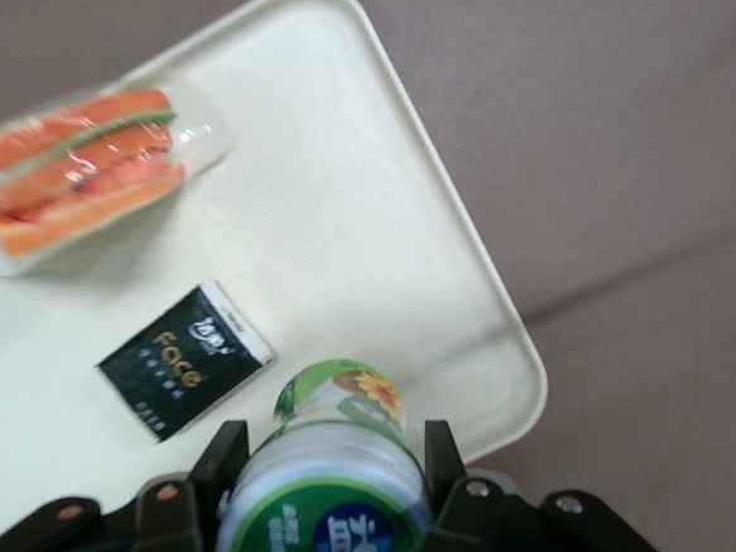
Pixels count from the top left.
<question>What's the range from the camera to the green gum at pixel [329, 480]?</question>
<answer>The green gum at pixel [329, 480] sits about 112 mm away.</answer>
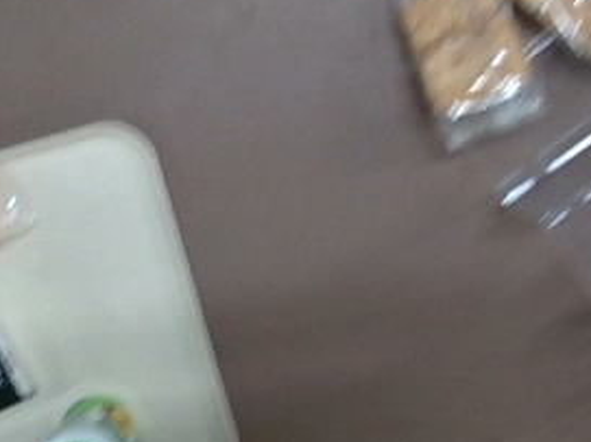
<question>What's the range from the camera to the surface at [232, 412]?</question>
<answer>The surface at [232, 412] sits about 591 mm away.</answer>
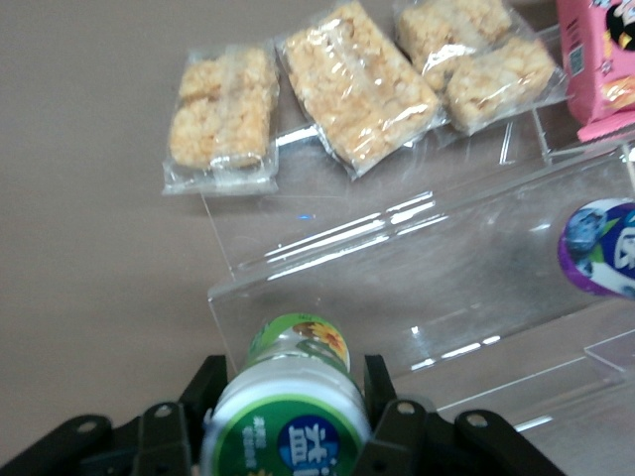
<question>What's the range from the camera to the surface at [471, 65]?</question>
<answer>The surface at [471, 65] sits about 234 mm away.</answer>
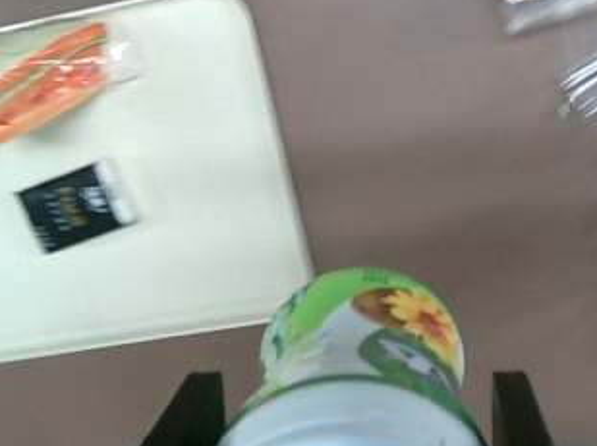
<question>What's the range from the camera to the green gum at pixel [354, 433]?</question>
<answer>The green gum at pixel [354, 433] sits about 118 mm away.</answer>
